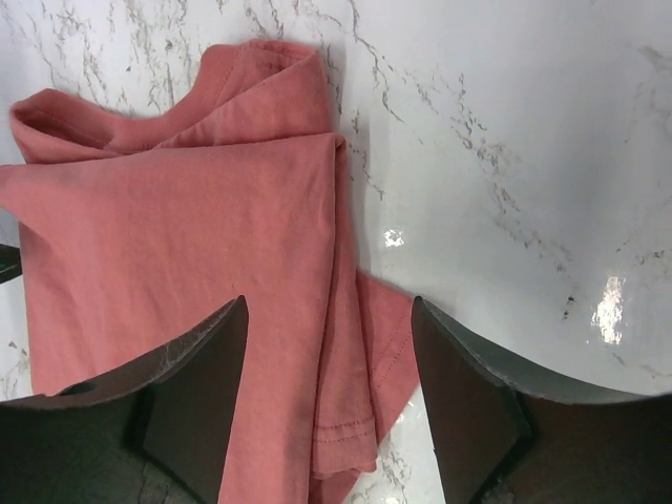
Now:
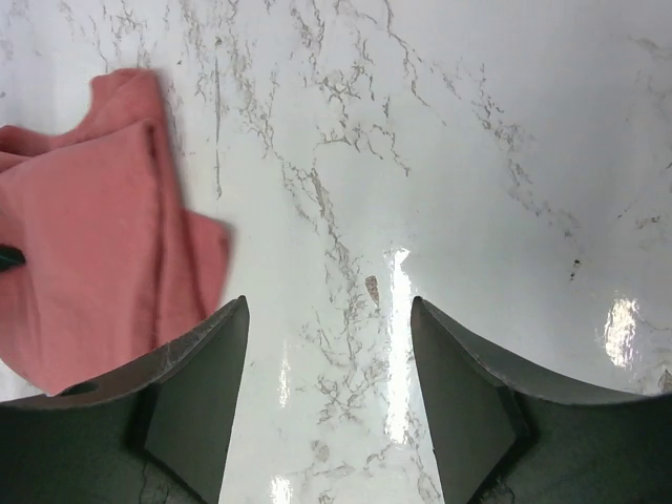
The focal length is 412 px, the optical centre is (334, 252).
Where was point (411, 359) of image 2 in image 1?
hidden
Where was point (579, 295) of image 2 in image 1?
[573, 335]
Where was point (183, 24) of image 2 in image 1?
[129, 25]
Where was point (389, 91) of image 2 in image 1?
[357, 104]
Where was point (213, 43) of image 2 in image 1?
[163, 47]
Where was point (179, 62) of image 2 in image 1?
[128, 68]
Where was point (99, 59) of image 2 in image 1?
[43, 64]
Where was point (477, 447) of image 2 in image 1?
on the gripper
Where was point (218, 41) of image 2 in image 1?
[169, 45]
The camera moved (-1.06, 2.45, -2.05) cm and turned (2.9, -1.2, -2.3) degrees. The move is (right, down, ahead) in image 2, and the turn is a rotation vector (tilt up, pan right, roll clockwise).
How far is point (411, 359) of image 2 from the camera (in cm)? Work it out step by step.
Same point in image 1: hidden, so can't triangulate
Depth by eye ≈ 20.9 cm
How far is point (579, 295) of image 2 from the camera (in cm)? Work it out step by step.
Same point in image 1: (573, 335)
Lens distortion: small
With the camera's turn undone = (573, 335) rotated by (-2.9, 1.2, 2.3) degrees = (584, 368)
Shift in y = 368 - 295 = 73 px
Pixels from centre = 368 - 252 = 116 px
Depth = (focal length · move down - pixels from centre · move ahead) / shift = (412 · 2.45 - 116 · (-2.05)) / 73 = (1009.4 - (-237.8)) / 73 = 1247.2 / 73 = 17.1 cm
